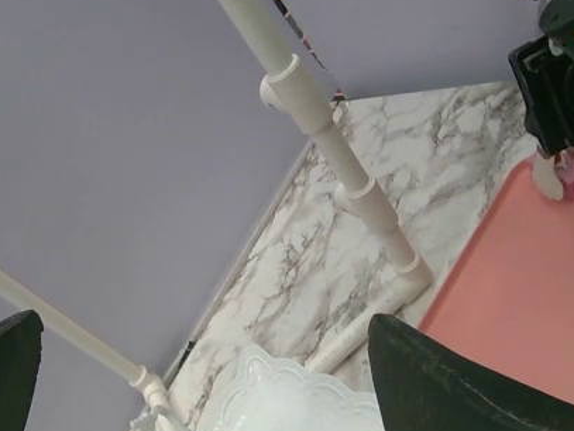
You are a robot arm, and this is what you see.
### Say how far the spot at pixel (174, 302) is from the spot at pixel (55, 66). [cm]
A string stretched from the spot at pixel (174, 302) to the spot at pixel (55, 66) would measure 37.0 centimetres.

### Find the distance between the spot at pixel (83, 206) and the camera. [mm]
The spot at pixel (83, 206) has a depth from the camera of 717 millimetres.

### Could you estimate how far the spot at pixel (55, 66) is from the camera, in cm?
The spot at pixel (55, 66) is at a depth of 68.6 centimetres.

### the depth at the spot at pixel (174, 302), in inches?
The estimated depth of the spot at pixel (174, 302) from the camera is 32.5 inches.

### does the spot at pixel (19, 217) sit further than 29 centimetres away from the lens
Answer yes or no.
yes

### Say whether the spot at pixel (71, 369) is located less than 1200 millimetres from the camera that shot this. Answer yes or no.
yes

